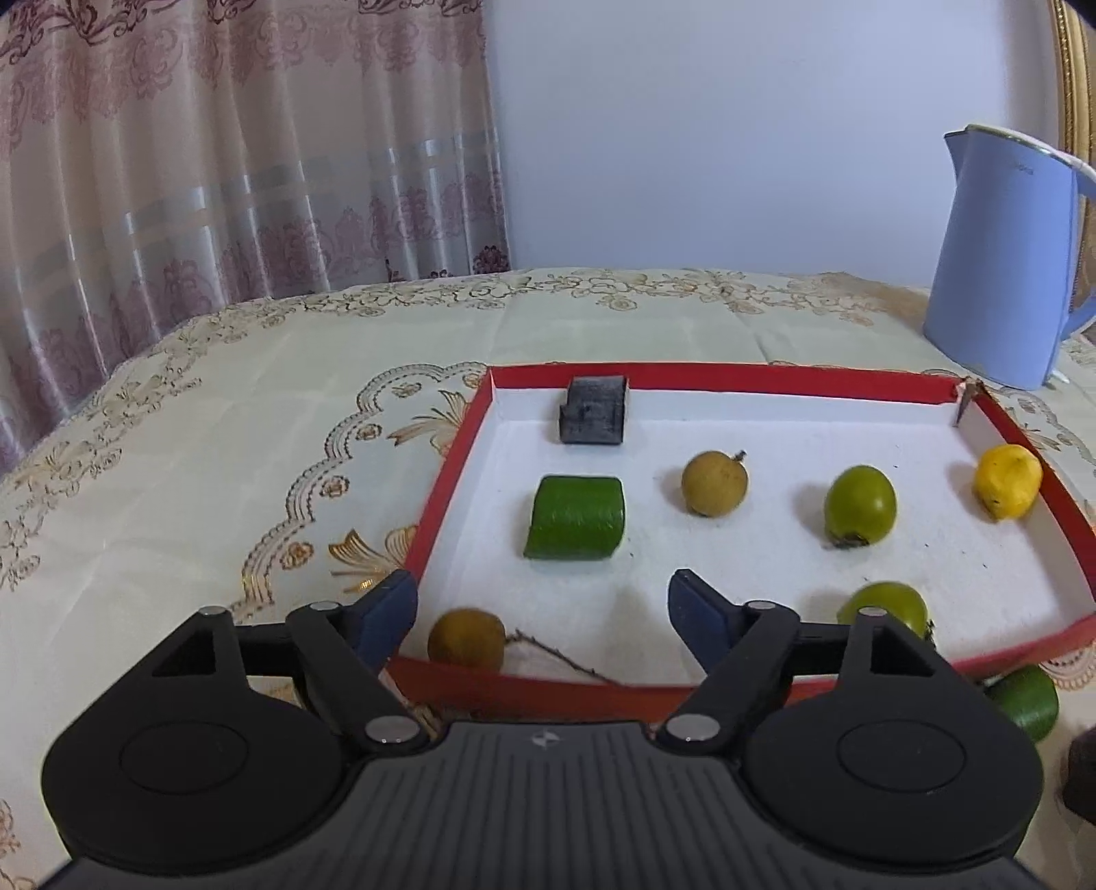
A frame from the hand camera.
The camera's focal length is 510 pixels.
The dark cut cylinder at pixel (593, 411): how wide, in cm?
3.3 centimetres
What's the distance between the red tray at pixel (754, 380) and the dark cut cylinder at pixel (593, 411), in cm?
10.0 centimetres
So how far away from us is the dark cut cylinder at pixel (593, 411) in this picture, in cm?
25.6 centimetres
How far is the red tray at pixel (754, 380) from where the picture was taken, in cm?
27.6 centimetres
